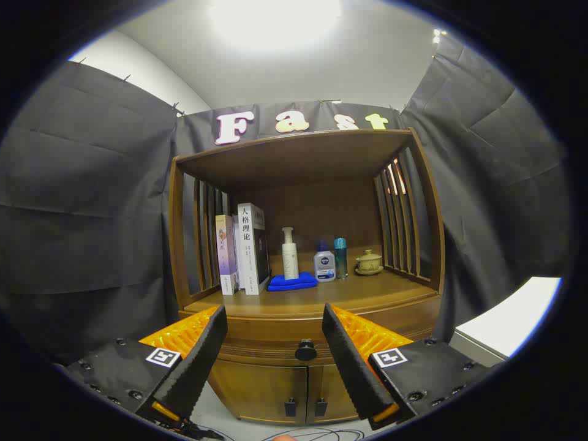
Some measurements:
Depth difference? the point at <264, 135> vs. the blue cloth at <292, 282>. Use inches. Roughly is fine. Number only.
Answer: 30
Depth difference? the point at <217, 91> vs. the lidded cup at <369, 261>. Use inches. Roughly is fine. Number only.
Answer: 54
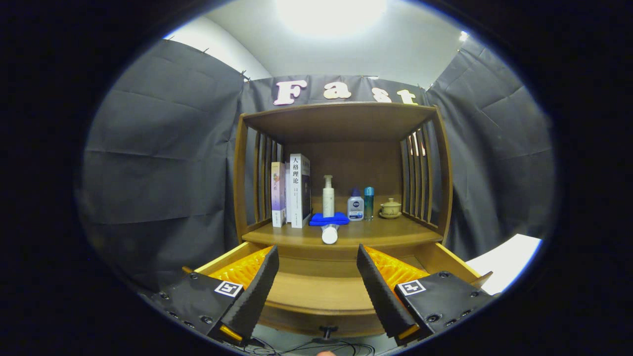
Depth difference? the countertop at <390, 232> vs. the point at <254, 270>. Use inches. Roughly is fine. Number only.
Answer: 12
